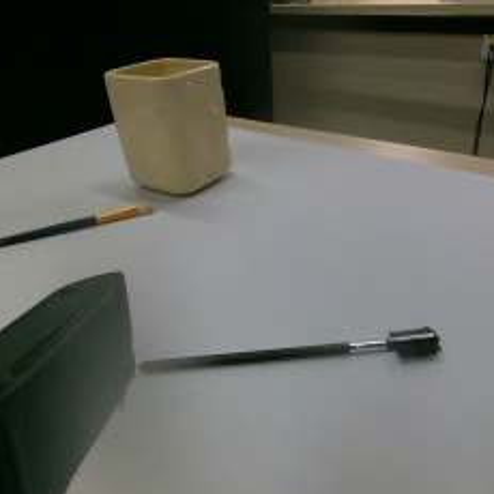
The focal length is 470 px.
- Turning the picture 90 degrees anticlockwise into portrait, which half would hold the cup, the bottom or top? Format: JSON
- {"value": "bottom"}
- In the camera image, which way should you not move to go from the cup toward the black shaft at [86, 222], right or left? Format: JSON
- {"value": "right"}
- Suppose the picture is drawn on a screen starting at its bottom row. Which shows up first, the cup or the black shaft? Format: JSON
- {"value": "the black shaft"}
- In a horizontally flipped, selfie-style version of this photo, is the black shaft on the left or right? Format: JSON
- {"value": "right"}
